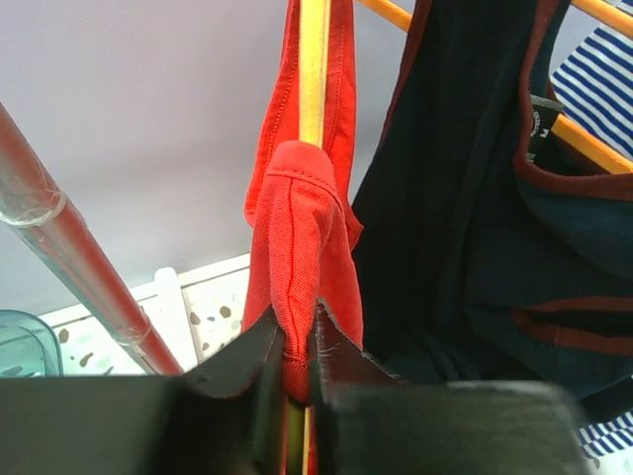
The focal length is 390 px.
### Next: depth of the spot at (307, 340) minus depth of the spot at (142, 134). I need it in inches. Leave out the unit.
-10.8

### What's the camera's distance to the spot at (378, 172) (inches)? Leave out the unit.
14.2

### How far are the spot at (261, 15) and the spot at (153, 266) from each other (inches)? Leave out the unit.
14.2

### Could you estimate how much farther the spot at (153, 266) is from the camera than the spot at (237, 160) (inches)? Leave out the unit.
3.3

